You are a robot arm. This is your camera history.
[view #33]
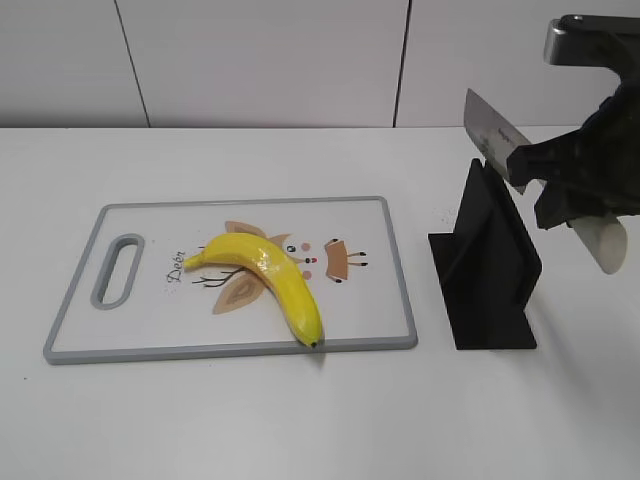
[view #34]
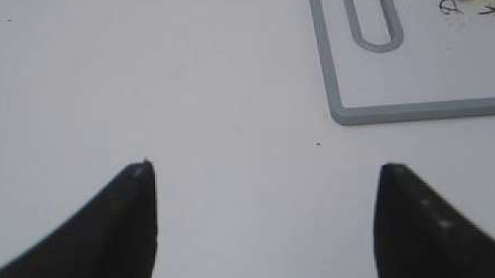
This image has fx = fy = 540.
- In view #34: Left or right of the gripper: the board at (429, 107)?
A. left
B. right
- B. right
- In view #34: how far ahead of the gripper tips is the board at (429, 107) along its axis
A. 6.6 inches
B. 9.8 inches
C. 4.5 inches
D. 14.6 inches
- B. 9.8 inches
